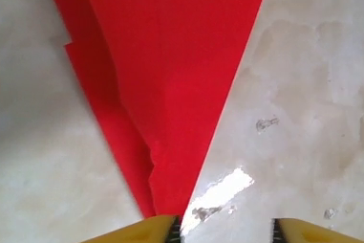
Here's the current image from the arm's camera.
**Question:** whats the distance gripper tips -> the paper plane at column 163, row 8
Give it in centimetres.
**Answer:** Something like 10.9 centimetres.

